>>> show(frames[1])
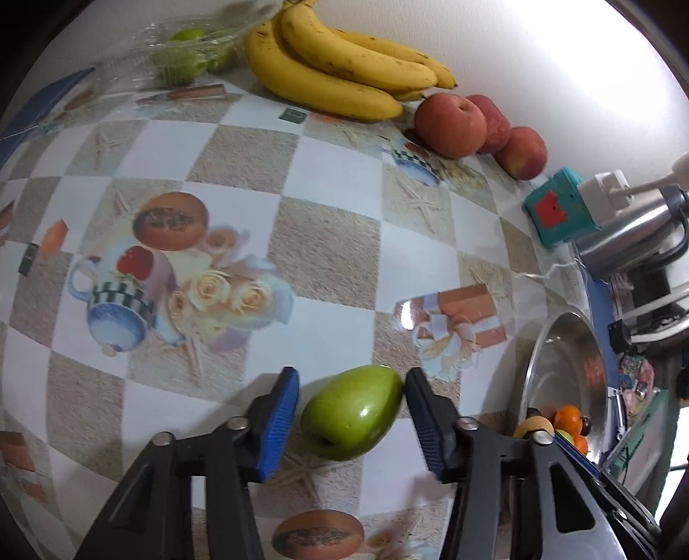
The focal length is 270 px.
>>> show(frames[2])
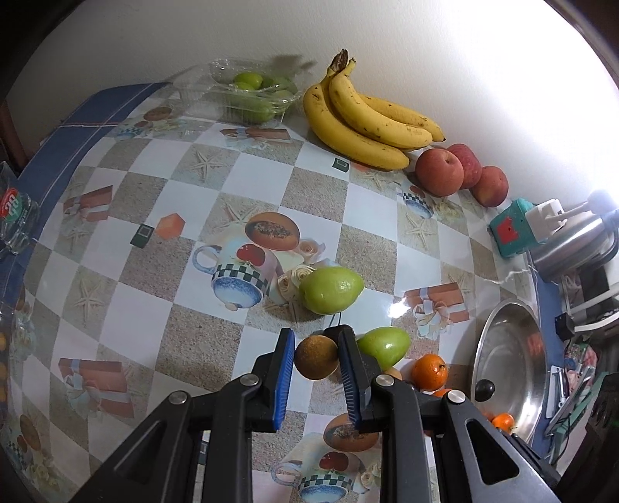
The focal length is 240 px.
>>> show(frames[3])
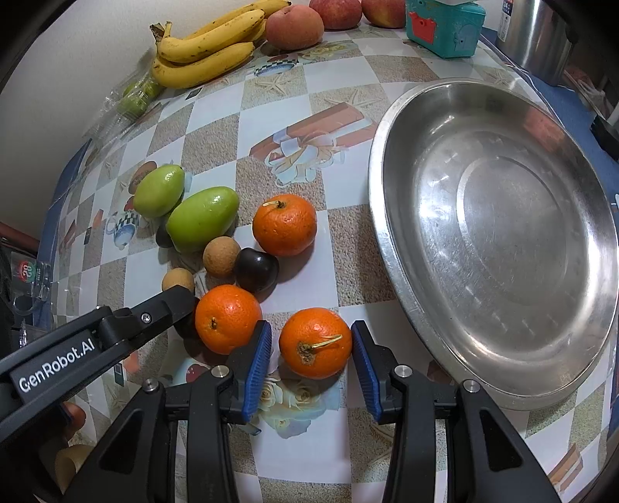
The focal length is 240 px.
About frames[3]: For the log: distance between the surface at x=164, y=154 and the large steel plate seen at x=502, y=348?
34 cm

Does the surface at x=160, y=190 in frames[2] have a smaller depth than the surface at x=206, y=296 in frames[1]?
No

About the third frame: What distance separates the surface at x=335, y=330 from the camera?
11 cm

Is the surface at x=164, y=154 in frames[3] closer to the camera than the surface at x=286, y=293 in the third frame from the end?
No

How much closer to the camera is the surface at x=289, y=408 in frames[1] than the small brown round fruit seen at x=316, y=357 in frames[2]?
2 cm

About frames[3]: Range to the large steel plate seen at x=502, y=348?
10 cm

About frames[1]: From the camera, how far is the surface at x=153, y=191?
12 cm

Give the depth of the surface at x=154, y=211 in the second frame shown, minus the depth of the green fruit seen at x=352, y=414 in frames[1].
10 cm

